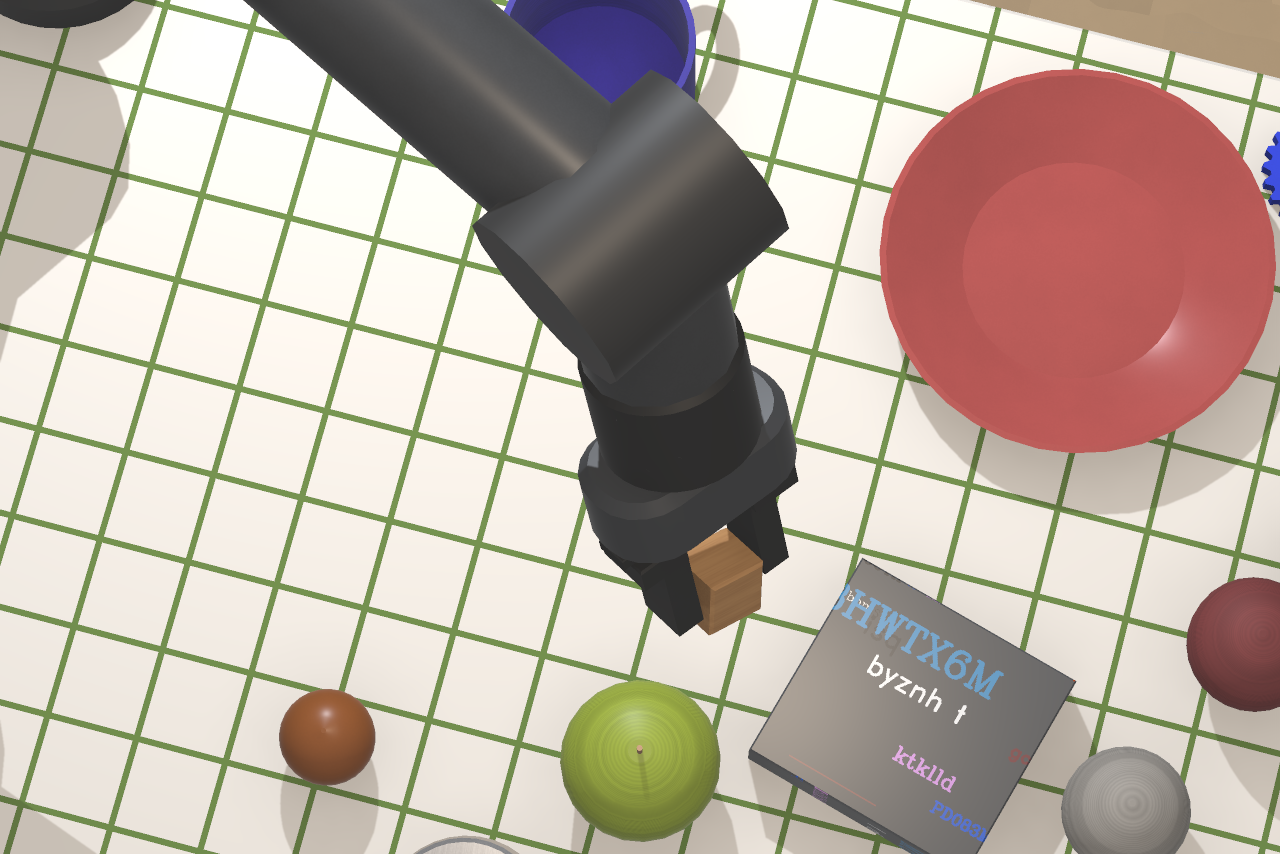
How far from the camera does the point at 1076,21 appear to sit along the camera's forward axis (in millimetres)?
2911

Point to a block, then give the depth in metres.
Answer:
(725, 580), 1.803 metres

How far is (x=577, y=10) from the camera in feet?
6.587

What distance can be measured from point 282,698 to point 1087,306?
1.336 feet

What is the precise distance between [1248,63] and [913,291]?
998mm

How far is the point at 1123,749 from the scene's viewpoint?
1898mm

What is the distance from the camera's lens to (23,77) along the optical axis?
2.008m

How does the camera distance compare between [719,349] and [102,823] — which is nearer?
[719,349]

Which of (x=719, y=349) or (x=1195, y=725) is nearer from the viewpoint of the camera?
(x=719, y=349)

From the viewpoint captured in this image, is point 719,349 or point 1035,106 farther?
point 1035,106

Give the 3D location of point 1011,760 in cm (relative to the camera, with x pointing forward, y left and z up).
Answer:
(190.7, -16.4, -14.7)

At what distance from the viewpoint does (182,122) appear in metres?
2.003

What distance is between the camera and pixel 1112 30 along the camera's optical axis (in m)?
2.910

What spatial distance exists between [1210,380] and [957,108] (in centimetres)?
16.9

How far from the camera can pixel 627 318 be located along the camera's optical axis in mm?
1619

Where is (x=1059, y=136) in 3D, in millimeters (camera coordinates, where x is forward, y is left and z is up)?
(1988, -193, 134)

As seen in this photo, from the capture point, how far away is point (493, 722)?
76.52 inches

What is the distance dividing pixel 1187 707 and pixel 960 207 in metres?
0.251
